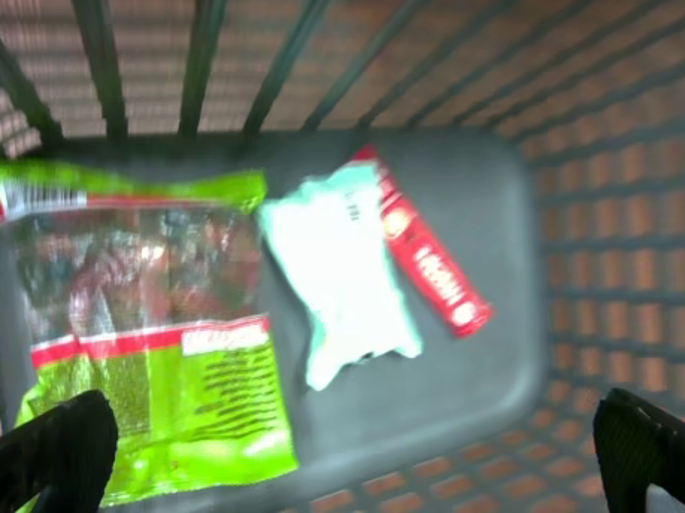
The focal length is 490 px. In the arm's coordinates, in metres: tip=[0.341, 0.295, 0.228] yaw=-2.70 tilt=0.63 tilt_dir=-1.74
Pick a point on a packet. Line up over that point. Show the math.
Packet: pixel (139, 252)
Where the gripper would land: (226, 321)
Error right in the picture ≈ -0.043 m
Error up in the picture ≈ 0.035 m
Picture right, in the arm's axes = (cos(yaw), sin(yaw)) = (cos(-2.70), sin(-2.70)) = (-0.904, -0.427)
Picture up, in the arm's axes = (-sin(yaw), cos(yaw)) = (0.427, -0.904)
Move = error right × picture right + error up × picture up = -0.043 × (-0.904, -0.427) + 0.035 × (0.427, -0.904) = (0.054, -0.013) m
Goal = tip + move = (0.341, 0.295) + (0.054, -0.013) = (0.395, 0.282) m
Length of the move = √(0.054² + (-0.013)²) = 0.056 m
Lined up before moving (within 0.02 m)? 0.056 ≥ 0.02, so no
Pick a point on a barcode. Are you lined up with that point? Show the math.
Barcode: pixel (26, 199)
Where the gripper would land: (226, 321)
Error right in the picture ≈ -0.095 m
Error up in the picture ≈ 0.059 m
Picture right, in the arm's axes = (cos(yaw), sin(yaw)) = (cos(-2.70), sin(-2.70)) = (-0.904, -0.427)
Picture up, in the arm's axes = (-sin(yaw), cos(yaw)) = (0.427, -0.904)
Move = error right × picture right + error up × picture up = -0.095 × (-0.904, -0.427) + 0.059 × (0.427, -0.904) = (0.111, -0.013) m
Goal = tip + move = (0.341, 0.295) + (0.111, -0.013) = (0.452, 0.282) m
Length of the move = √(0.111² + (-0.013)²) = 0.112 m
Lined up (within 0.02 m)? 0.112 ≥ 0.02, so no
